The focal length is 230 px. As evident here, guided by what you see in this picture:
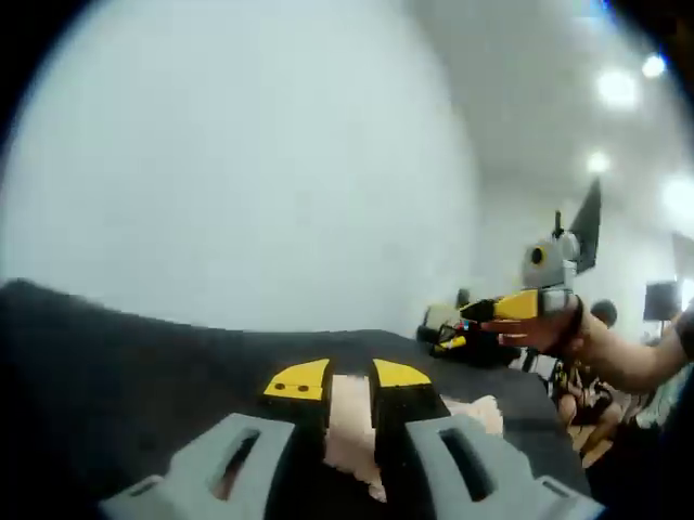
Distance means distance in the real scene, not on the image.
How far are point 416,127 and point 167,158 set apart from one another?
3.251 feet

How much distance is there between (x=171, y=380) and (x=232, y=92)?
1.653 ft

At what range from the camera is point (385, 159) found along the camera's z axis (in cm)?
76.6

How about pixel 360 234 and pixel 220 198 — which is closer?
pixel 220 198

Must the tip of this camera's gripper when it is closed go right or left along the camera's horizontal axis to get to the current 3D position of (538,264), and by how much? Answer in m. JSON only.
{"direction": "right", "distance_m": 0.252}

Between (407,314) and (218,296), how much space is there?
3.015 feet

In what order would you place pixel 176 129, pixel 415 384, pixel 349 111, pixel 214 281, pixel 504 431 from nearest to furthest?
1. pixel 415 384
2. pixel 504 431
3. pixel 176 129
4. pixel 214 281
5. pixel 349 111

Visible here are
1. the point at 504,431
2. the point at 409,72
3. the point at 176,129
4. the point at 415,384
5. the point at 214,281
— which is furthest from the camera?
the point at 409,72

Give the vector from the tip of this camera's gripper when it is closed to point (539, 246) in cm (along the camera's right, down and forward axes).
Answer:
(25.3, -7.0, 10.9)

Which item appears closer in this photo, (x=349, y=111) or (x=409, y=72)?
(x=349, y=111)

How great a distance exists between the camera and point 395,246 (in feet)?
2.98

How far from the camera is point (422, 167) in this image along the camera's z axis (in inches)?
39.21

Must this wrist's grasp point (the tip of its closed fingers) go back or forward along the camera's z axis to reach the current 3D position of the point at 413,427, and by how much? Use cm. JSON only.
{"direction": "back", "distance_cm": 6.8}

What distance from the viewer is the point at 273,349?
42.4 cm

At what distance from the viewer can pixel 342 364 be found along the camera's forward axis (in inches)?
17.59

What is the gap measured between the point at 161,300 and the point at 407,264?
0.92 m

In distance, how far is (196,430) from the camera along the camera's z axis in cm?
13.3

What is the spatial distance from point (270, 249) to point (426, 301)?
1059 mm

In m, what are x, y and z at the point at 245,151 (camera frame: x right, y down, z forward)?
(-0.214, -0.222, 0.390)

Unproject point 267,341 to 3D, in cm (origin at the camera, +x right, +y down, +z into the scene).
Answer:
(-18.5, 17.5, 45.6)

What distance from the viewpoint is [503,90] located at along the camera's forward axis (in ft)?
3.19

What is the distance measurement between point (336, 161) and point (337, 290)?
1.231 feet

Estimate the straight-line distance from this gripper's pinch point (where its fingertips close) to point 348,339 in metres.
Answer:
0.57

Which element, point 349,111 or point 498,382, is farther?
point 349,111

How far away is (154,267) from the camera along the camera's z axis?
0.954 feet

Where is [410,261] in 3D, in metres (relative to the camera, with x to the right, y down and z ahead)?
(0.265, 0.001, 1.034)

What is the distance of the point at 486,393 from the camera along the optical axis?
377 mm
